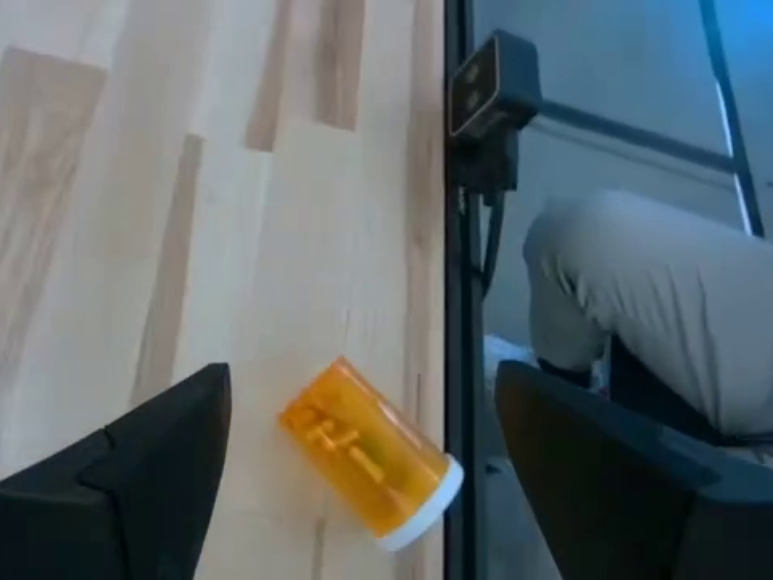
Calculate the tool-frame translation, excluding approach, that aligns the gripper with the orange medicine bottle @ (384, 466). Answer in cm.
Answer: It's 1.5cm right and 7.0cm down in the gripper's frame.
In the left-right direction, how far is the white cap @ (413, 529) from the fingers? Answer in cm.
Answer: Roughly 2.4cm right.
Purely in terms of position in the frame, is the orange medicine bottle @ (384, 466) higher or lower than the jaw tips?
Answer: The orange medicine bottle @ (384, 466) is lower in the frame.
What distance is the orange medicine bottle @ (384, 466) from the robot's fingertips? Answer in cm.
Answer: Looks like 9.6cm.
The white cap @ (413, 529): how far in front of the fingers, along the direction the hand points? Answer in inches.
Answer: Approximately 2.0in.
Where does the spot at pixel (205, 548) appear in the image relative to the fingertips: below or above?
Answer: In the image, the spot at pixel (205, 548) is below the fingertips.
